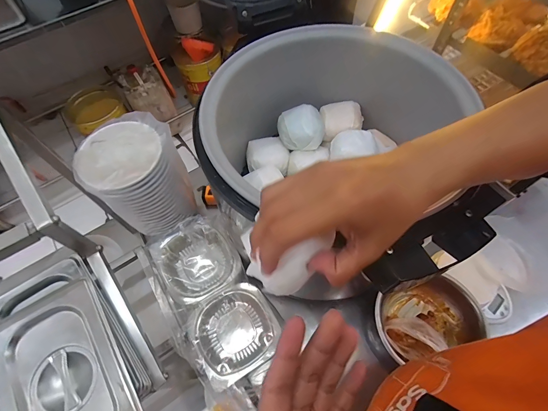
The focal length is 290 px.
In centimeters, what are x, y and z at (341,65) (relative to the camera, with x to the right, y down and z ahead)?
(12.2, -25.1, 52.1)

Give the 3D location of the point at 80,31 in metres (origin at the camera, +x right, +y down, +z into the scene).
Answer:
(-1.159, -1.047, 1.748)

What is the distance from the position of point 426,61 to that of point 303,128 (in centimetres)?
20.7

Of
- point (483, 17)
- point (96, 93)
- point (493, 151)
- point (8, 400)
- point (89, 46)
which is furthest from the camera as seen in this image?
point (89, 46)

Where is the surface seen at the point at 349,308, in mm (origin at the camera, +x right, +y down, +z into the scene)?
(145, 197, 558)

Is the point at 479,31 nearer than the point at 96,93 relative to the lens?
Yes

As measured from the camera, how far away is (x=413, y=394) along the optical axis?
10.51 inches

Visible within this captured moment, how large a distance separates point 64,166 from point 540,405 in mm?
561

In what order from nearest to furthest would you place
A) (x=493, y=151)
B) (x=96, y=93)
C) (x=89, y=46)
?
(x=493, y=151), (x=96, y=93), (x=89, y=46)

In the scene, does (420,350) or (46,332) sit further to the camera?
(420,350)

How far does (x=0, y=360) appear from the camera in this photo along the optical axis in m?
0.29

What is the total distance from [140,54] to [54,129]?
0.79m

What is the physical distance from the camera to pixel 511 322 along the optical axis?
53.0 centimetres

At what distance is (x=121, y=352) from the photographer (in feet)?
1.01

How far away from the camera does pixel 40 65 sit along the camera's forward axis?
1.74 meters

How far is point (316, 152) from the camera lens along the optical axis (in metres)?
0.54

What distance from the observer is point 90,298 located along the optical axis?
323mm

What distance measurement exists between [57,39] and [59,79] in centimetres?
22.4

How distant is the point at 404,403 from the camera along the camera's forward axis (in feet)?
0.87

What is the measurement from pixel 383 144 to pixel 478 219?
0.861ft

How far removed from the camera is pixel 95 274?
1.132 ft

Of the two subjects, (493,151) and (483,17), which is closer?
(493,151)

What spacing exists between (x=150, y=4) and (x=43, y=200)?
176.8 cm
